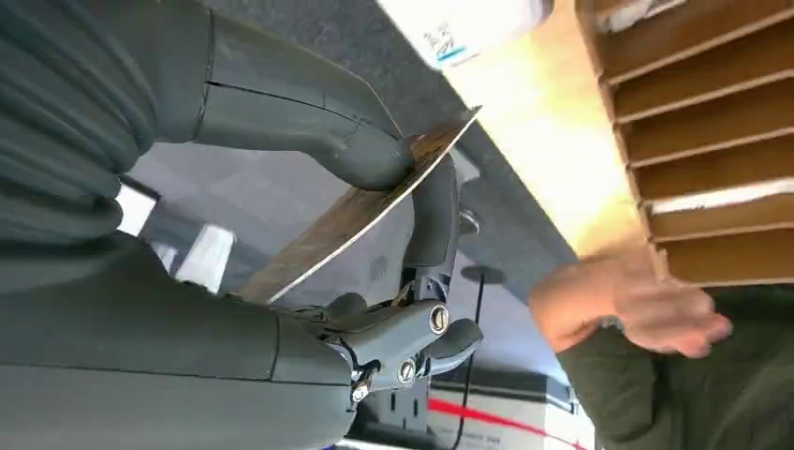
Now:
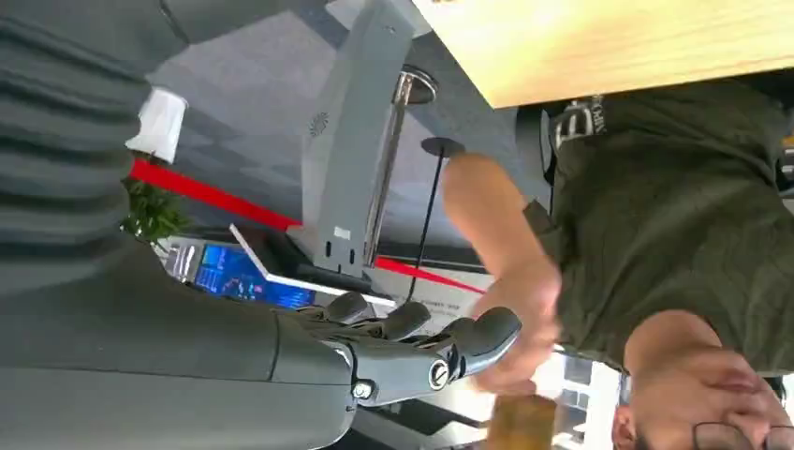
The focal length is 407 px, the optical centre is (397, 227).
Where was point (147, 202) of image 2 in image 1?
hidden
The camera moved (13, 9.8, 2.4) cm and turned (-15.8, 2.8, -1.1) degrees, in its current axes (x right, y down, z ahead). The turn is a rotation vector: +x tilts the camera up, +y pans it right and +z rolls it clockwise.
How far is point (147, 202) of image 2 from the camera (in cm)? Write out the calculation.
In image 1: hidden, so can't triangulate
Depth ≈ 219.4 cm
